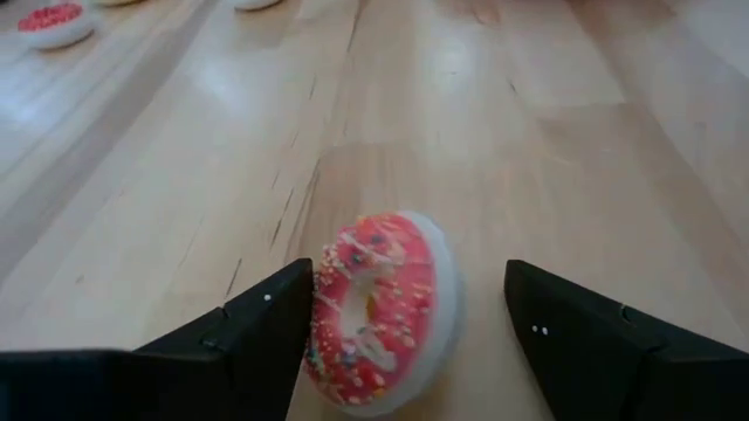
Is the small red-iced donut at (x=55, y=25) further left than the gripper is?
Yes.
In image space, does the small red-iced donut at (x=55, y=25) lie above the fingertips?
Yes.
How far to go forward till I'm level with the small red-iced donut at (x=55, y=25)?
Around 21.1 centimeters.
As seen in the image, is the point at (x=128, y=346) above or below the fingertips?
Below.
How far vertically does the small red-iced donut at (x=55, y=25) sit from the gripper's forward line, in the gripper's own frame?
9.2 centimeters up.
